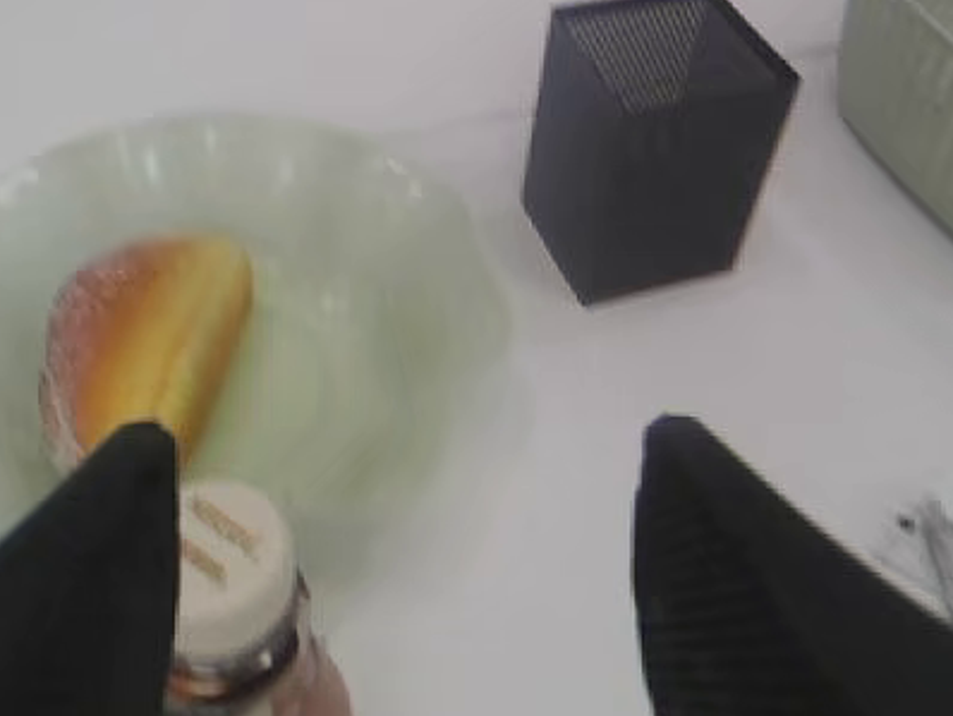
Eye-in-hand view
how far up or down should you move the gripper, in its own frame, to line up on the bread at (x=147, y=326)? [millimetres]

115 millimetres down

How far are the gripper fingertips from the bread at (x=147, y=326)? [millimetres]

296 millimetres

